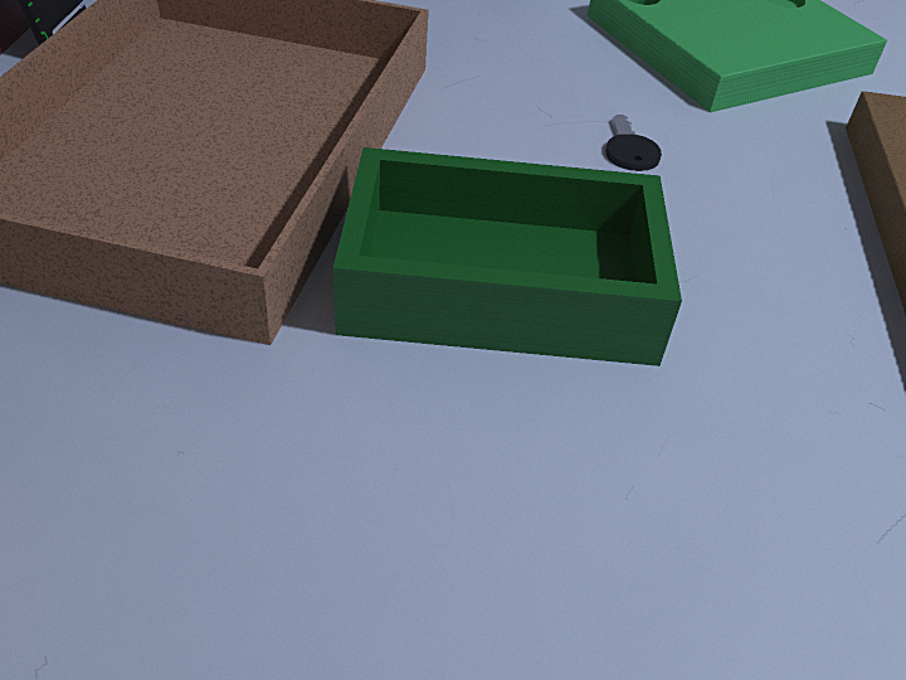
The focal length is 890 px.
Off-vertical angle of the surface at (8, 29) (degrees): 0°
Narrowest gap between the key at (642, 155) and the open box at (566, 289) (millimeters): 51 mm
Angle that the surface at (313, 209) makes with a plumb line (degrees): 1°
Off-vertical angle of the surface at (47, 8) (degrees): 11°
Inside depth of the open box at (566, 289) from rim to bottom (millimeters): 24 mm
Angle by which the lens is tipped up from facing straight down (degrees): 45°
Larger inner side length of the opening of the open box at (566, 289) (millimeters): 103 mm
